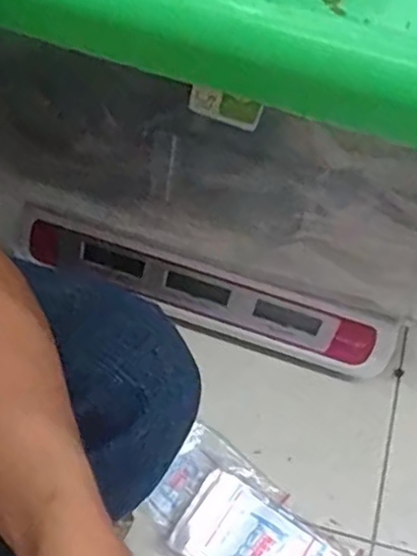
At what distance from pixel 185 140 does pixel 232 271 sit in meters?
0.172

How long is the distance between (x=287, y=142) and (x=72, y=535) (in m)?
0.212

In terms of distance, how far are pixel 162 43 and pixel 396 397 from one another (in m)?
0.426

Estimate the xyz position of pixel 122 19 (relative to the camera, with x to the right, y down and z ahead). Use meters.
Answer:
(-0.035, -0.102, 0.272)

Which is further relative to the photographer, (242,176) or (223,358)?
(223,358)

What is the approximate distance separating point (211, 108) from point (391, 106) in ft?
0.322

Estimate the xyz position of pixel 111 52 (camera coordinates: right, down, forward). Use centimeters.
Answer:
(-4.0, -9.1, 27.9)

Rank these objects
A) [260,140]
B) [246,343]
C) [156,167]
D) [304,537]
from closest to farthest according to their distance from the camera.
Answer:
1. [260,140]
2. [156,167]
3. [304,537]
4. [246,343]

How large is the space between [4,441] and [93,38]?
0.555ft

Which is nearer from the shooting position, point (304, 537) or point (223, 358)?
point (304, 537)

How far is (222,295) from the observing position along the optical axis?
1.818ft

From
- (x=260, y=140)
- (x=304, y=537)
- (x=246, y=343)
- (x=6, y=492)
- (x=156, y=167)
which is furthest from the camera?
(x=246, y=343)

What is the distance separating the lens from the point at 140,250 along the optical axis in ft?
1.773

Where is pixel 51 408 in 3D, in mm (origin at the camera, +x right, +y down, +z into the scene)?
(-70, 58, 292)

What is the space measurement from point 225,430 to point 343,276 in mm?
190

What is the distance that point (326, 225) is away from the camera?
15.65 inches

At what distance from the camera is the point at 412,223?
0.373 m

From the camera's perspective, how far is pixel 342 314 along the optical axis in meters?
0.526

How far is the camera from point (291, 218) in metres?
0.404

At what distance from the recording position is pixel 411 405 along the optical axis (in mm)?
600

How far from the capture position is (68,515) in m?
0.247

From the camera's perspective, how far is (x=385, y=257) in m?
0.415

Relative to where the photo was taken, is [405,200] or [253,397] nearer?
[405,200]
